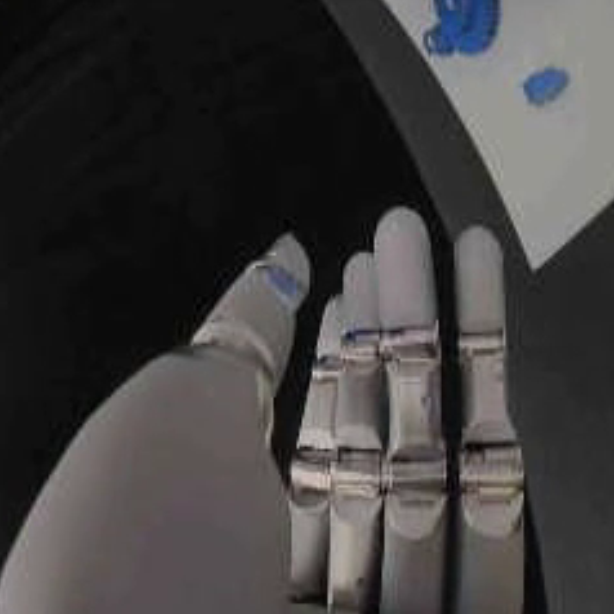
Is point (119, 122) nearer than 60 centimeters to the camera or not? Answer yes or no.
no
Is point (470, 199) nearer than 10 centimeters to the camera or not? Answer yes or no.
no
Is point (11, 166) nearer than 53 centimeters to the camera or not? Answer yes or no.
no
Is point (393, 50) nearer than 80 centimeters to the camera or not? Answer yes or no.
yes
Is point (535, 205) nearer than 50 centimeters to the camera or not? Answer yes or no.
yes
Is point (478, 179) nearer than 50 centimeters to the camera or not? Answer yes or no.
yes
